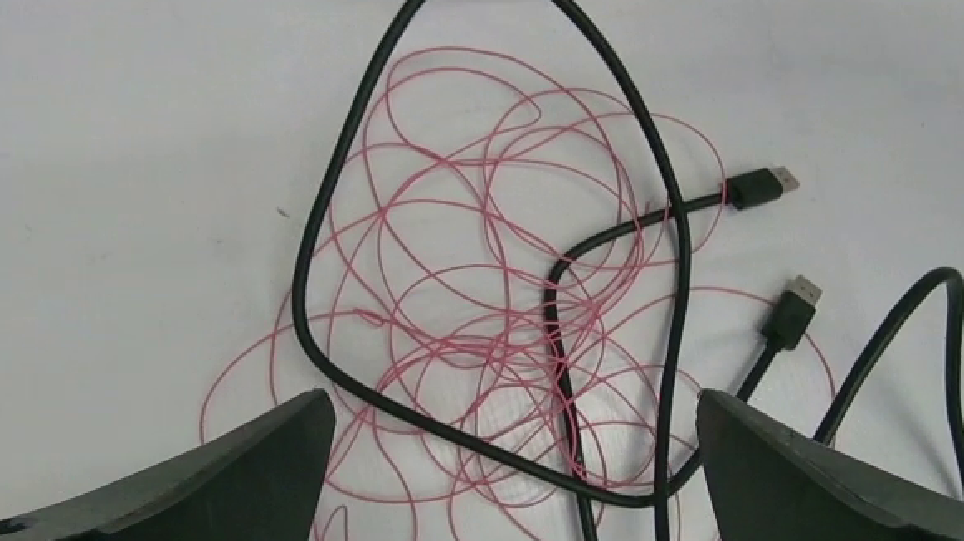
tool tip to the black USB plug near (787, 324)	24.3cm
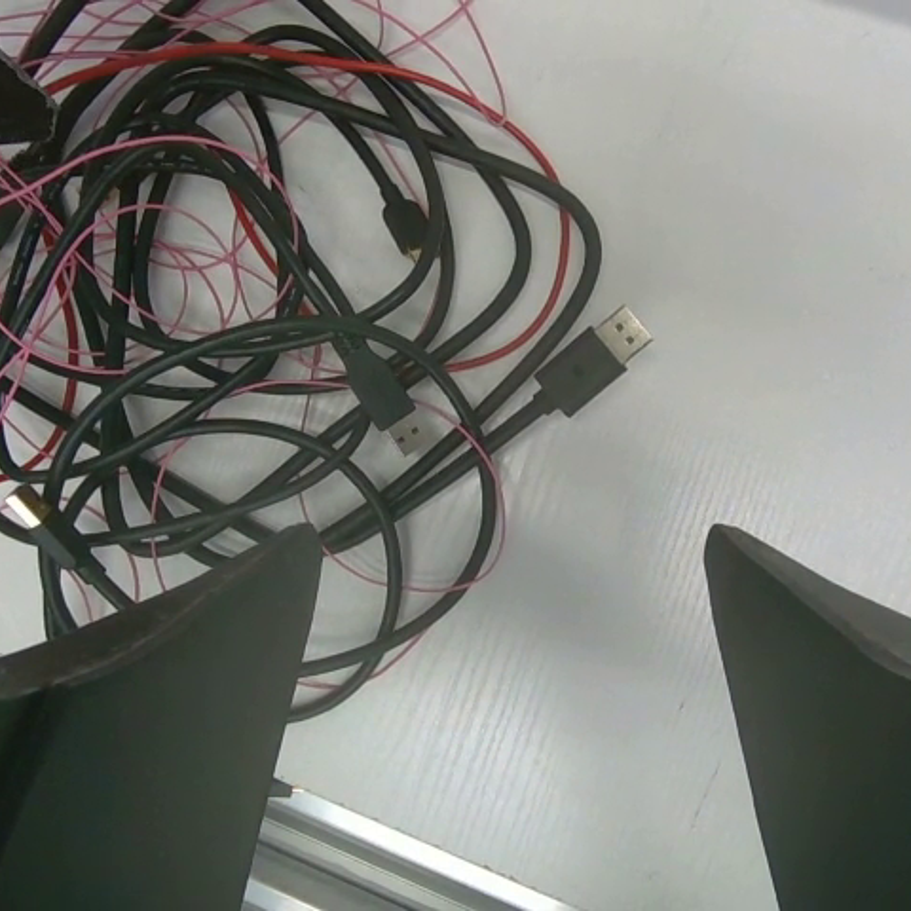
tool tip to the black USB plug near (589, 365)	12.1cm
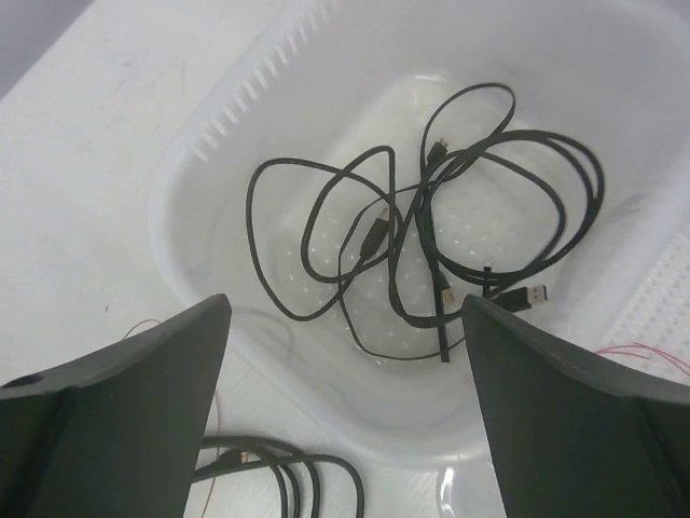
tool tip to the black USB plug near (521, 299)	20.3cm
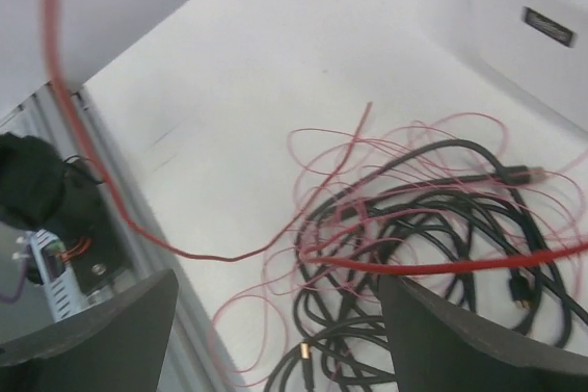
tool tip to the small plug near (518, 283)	27.1cm
